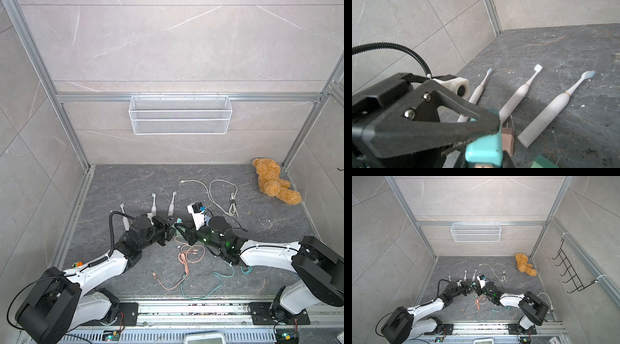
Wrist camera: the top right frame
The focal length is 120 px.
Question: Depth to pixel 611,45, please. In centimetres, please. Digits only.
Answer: 29.4

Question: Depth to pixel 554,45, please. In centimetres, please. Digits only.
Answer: 38.8

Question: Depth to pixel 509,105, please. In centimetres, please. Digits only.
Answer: 27.5

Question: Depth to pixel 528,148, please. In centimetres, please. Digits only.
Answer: 21.6

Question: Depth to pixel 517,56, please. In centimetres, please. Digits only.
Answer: 44.2

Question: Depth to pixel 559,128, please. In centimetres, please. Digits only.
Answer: 21.8

